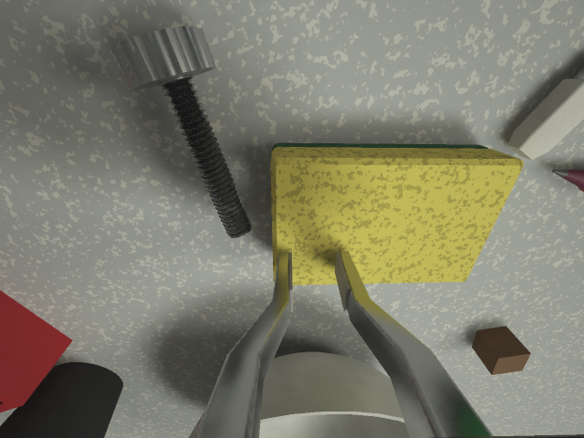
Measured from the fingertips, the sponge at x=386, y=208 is 1.5 in away.
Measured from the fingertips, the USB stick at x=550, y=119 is 4.5 in away.
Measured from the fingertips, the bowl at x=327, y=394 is 2.8 in away.
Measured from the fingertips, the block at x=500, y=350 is 6.5 in away.
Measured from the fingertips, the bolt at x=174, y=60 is 3.5 in away.
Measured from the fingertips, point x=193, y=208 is 2.6 in away.
